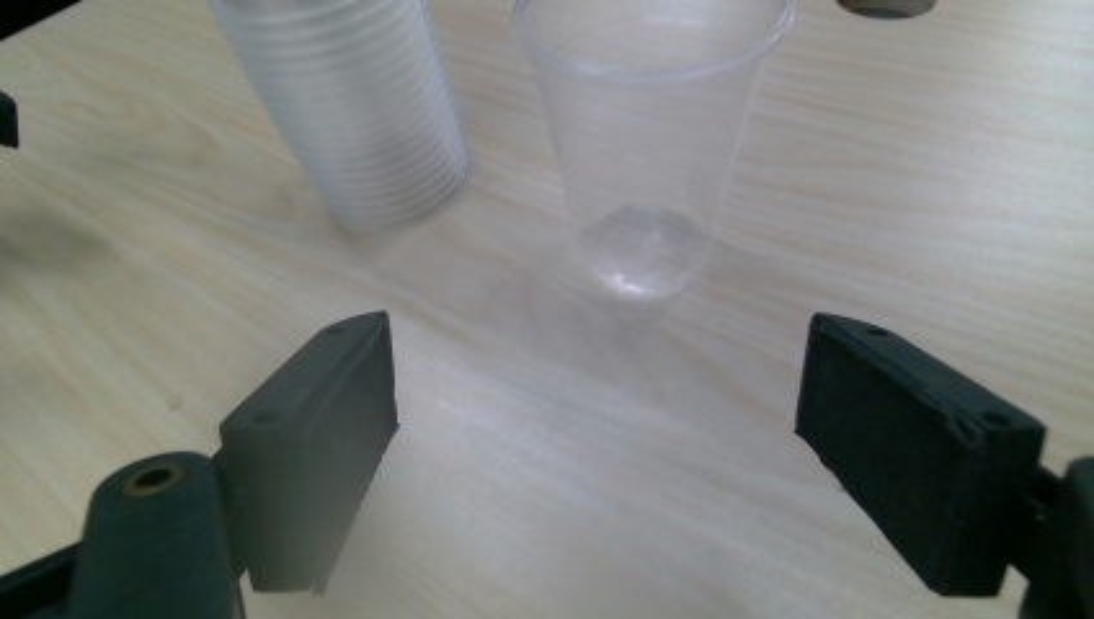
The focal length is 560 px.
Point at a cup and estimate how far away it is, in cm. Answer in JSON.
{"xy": [339, 58], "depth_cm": 18.0}
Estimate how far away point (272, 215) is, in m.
0.255
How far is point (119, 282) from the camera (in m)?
0.241
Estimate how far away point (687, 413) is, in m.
0.173
